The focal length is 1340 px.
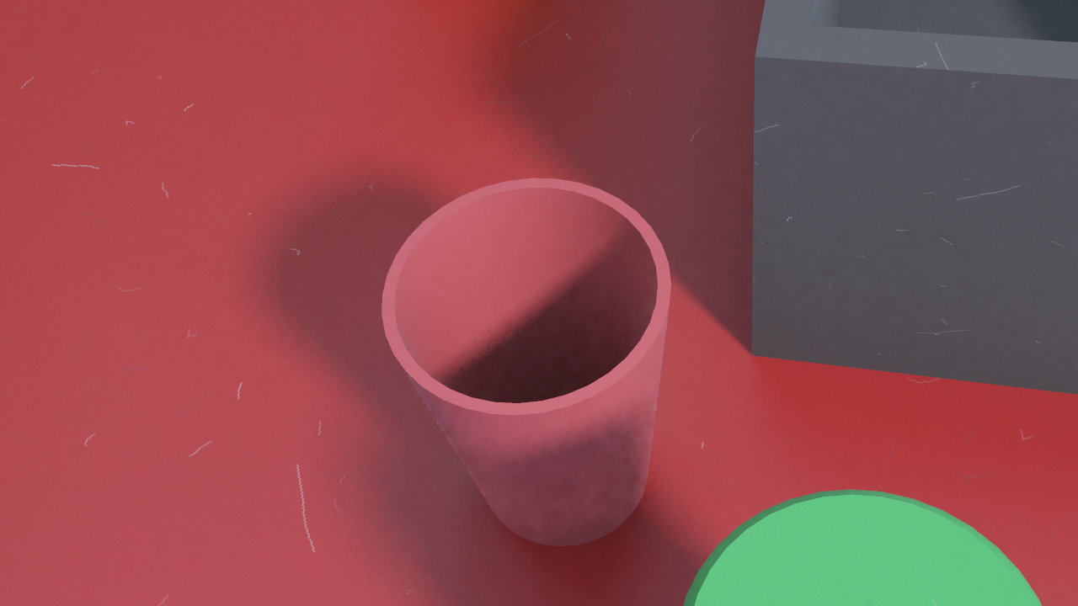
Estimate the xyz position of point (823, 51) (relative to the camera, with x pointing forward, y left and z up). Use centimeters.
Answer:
(29.2, -6.2, 5.5)

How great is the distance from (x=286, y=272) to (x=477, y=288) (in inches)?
4.30

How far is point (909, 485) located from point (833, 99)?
0.118 metres

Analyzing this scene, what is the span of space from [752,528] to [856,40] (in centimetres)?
12.3

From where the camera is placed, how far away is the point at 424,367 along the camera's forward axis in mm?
322

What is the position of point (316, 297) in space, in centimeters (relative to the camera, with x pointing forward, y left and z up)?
(42.3, 7.0, 0.2)

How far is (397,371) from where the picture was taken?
40.3cm

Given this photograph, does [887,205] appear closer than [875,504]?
No

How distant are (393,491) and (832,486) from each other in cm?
12.2

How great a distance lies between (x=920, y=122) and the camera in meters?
0.299

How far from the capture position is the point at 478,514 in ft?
1.220

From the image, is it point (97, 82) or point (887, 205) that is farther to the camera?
point (97, 82)

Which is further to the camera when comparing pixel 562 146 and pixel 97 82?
pixel 97 82

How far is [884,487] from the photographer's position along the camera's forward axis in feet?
1.186

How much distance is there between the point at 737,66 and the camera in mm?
458

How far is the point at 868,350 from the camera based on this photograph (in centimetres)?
37.6

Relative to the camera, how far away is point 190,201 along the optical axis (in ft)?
1.487

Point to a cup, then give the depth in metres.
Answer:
(537, 333), 0.363 metres
